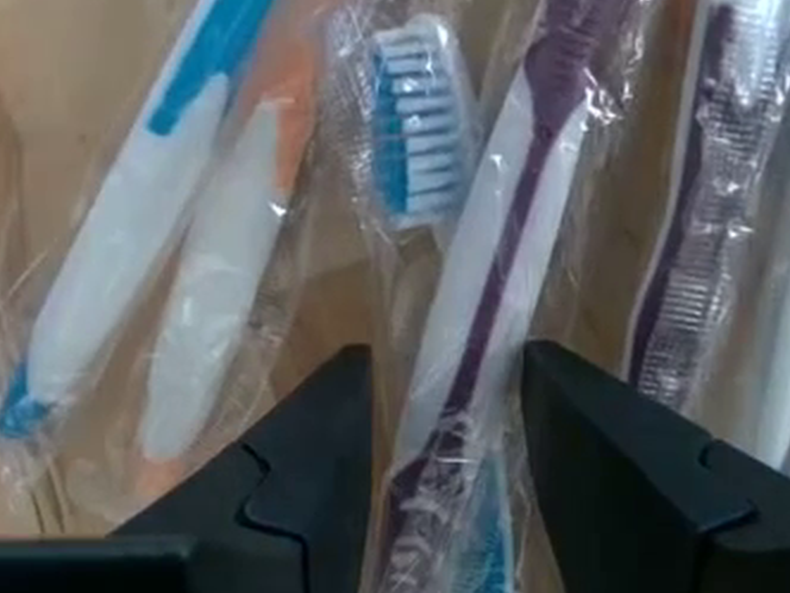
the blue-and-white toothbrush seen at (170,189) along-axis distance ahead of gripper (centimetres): 1.3
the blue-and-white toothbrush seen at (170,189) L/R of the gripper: left
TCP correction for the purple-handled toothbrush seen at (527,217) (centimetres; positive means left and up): -0.8, 2.2
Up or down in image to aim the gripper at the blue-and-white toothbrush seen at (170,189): up
